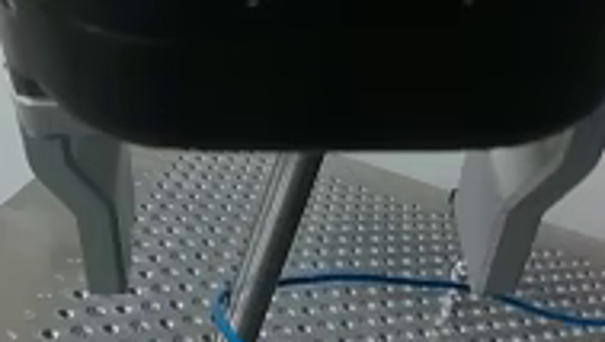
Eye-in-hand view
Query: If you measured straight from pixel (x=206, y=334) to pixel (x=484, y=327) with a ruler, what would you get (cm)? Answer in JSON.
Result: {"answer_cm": 17.5}
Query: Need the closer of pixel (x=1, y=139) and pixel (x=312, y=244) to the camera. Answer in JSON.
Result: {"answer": "pixel (x=312, y=244)"}
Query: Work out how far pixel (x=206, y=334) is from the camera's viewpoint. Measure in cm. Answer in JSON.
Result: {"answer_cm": 42.1}
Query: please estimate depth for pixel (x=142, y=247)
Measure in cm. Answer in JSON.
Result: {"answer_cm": 48.3}
